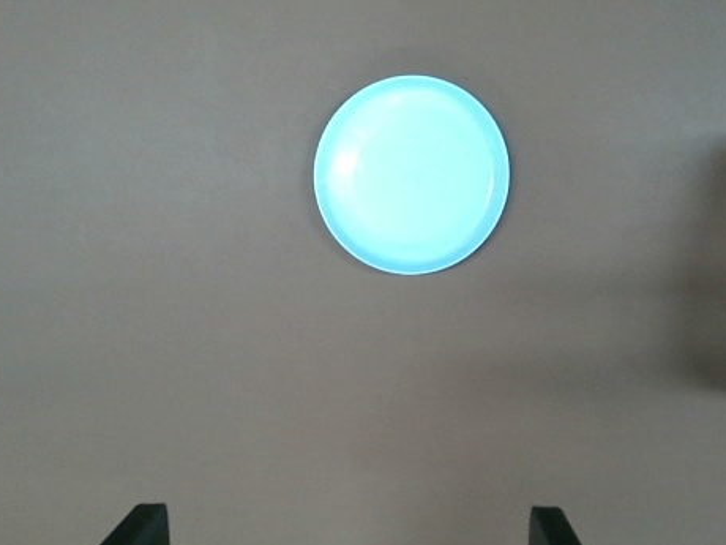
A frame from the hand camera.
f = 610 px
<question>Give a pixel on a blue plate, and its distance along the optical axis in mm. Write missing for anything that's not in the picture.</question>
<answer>x=412, y=176, 597 mm</answer>
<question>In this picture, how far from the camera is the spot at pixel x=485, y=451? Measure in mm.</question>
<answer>The camera is 627 mm from the spot at pixel x=485, y=451.</answer>
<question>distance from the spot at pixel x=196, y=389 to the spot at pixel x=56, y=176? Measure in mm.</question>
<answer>About 257 mm apart.</answer>
